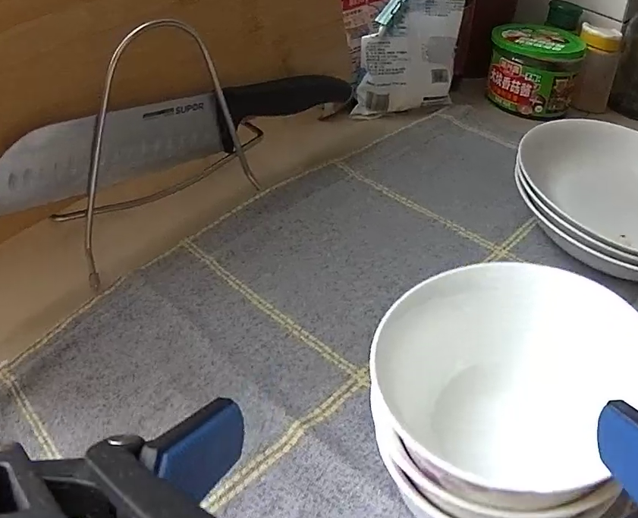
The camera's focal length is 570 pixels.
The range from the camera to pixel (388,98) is 524 mm.
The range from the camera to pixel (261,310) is 336 mm.
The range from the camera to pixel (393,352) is 216 mm.
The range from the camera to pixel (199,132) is 375 mm.
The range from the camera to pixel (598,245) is 326 mm.
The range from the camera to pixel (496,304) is 235 mm.
